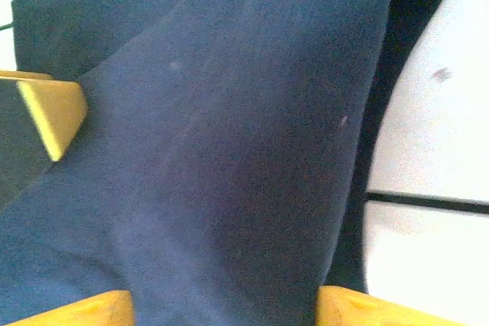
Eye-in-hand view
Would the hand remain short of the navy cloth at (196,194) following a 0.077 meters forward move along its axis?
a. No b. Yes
a
